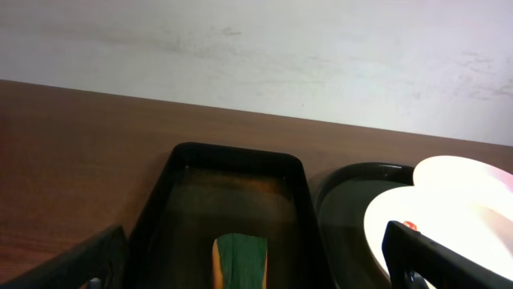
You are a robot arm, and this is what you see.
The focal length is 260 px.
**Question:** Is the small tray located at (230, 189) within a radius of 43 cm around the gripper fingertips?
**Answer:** Yes.

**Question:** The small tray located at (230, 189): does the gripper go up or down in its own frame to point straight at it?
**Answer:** Down.

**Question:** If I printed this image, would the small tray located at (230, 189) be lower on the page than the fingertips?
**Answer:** No.

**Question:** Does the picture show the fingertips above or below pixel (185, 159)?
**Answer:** Below.

